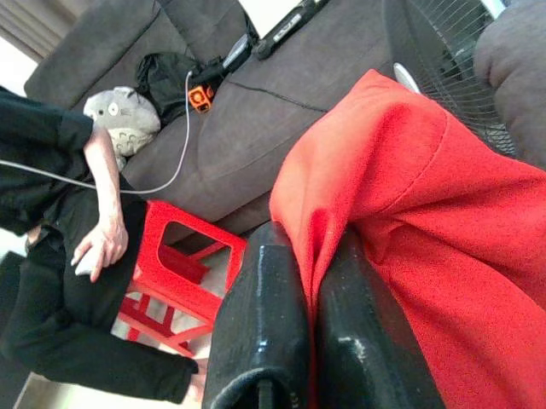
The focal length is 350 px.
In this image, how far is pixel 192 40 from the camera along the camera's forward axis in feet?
3.969

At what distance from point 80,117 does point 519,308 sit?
94.4 cm

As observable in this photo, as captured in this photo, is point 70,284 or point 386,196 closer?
point 386,196

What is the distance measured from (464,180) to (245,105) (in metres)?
0.849

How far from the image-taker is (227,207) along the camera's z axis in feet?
3.432

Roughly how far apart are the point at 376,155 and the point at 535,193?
0.045 meters

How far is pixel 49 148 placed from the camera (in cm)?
81.3

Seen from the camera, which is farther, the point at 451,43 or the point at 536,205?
the point at 451,43

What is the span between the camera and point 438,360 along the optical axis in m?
0.087

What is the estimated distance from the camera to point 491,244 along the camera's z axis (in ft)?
0.282

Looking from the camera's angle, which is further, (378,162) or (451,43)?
(451,43)

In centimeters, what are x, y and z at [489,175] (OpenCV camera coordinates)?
(5.3, -0.6, 8.4)

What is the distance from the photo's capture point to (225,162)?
0.930m

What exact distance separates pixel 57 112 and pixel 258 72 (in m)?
0.495

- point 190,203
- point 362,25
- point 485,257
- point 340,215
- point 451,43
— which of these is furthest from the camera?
point 190,203

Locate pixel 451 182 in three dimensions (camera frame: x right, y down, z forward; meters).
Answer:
(0.042, -0.004, 0.081)

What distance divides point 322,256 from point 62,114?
0.922 metres

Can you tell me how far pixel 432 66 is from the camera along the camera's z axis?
1.636 ft

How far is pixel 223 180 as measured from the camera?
958 millimetres

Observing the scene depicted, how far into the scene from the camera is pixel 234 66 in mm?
1002

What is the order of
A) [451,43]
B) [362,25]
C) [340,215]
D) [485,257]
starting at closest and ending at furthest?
[340,215] < [485,257] < [451,43] < [362,25]

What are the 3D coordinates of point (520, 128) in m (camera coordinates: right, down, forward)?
(0.174, -0.051, 0.239)
